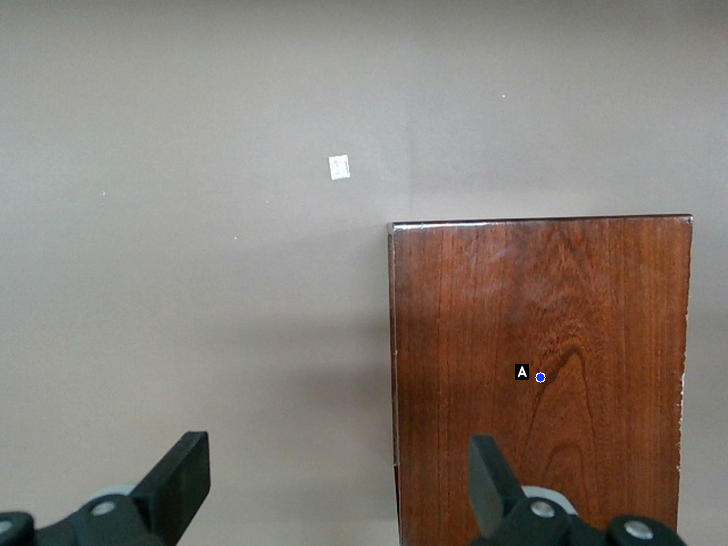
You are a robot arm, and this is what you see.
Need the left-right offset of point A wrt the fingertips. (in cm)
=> 16.3 cm right, approximately.
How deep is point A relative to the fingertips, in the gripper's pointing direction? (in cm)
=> 22.1 cm from the fingertips.
